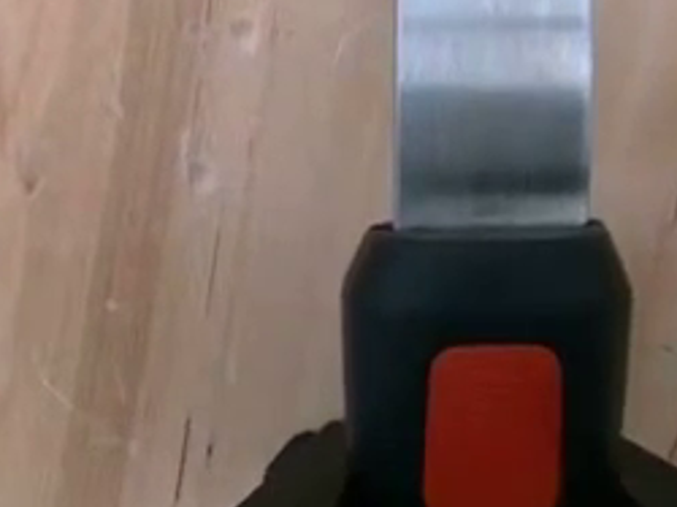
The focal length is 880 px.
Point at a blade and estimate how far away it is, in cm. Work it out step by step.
Position in the image: (494, 155)
Endpoints: (399, 24), (588, 24)
Apparent span = 588 - 399 = 189 px
Physical span ≈ 1.7 cm
Depth = focal length * physical span / apparent span = 880 * 1.7 / 189 = 7.9 cm
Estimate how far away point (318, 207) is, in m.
0.10
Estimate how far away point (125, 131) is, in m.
0.10
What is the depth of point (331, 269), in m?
0.10
